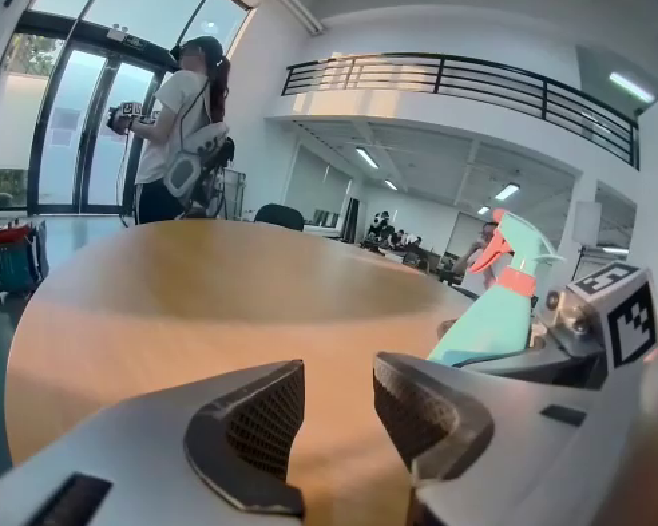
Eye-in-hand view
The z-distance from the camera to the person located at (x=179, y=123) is 2 ft.
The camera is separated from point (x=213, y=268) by 1 ft.
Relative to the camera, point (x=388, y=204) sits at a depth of 20 ft.
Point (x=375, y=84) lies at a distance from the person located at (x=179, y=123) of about 10 ft.
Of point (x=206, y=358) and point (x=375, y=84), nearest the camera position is point (x=206, y=358).
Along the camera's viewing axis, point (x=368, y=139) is 11 ft out.
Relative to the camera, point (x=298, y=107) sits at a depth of 10 ft.
